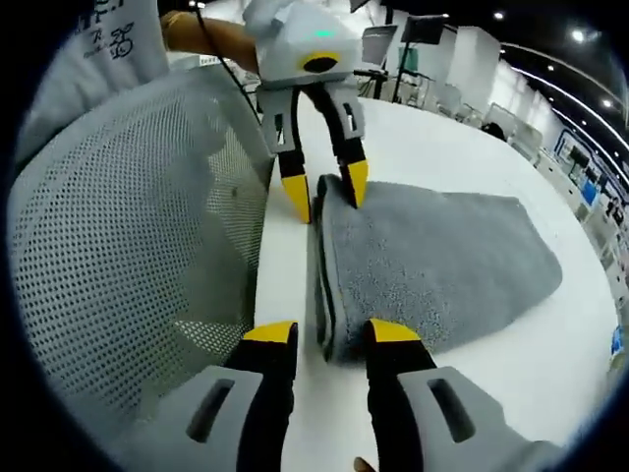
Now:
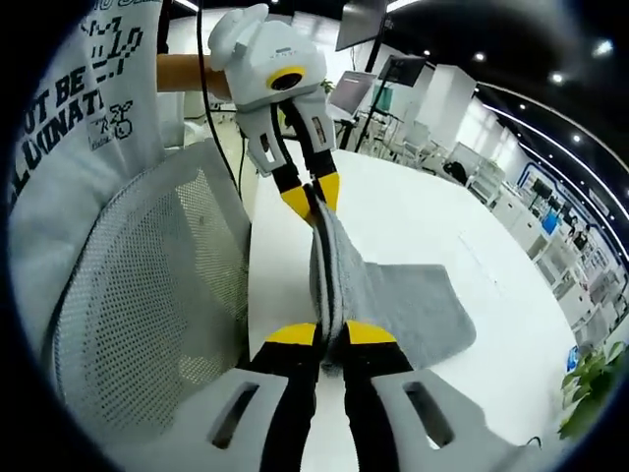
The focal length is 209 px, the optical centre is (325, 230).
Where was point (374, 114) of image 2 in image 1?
[403, 76]
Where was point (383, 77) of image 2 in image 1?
[406, 39]
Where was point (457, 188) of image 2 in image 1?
[501, 143]
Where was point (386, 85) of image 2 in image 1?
[410, 45]
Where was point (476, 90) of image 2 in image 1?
[502, 52]
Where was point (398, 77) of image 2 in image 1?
[421, 37]
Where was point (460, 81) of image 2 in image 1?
[484, 42]
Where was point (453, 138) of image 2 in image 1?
[486, 100]
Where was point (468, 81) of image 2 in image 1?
[492, 42]
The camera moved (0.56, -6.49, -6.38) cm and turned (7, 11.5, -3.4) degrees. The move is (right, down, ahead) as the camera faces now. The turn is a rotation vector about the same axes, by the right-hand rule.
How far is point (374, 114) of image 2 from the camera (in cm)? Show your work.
In image 1: (403, 76)
Lens distortion: too large to triangulate
Depth by eye: about 215.2 cm
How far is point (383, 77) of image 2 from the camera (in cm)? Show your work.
In image 1: (406, 39)
Lens distortion: too large to triangulate
Depth by eye: about 164.8 cm
